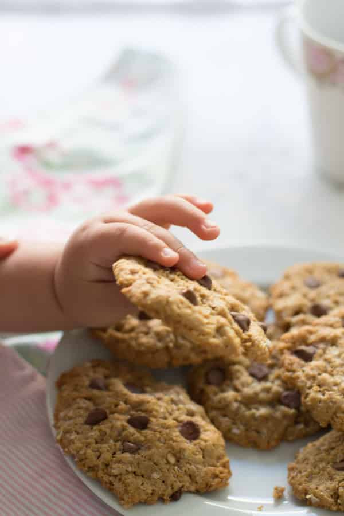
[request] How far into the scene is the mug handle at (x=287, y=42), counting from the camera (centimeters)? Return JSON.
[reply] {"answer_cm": 69.4}
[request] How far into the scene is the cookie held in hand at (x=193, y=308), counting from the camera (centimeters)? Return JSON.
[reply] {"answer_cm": 44.2}
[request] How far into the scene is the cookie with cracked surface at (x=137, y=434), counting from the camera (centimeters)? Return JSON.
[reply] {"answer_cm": 48.8}
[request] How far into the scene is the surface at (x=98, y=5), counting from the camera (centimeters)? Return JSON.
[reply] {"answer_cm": 87.6}
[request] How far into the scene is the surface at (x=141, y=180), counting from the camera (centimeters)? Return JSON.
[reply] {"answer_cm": 70.2}
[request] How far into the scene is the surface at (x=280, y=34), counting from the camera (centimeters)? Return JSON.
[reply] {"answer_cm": 69.3}
